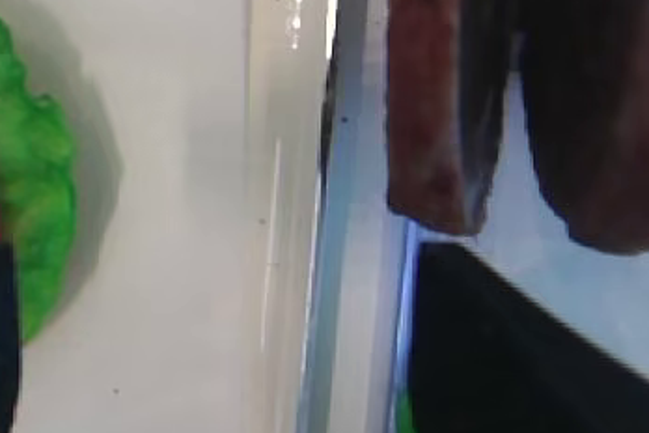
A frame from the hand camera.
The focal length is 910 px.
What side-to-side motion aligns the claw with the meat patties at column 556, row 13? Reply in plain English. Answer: In the left-right direction, the meat patties at column 556, row 13 is displaced from the claw by 7.4 cm to the right.
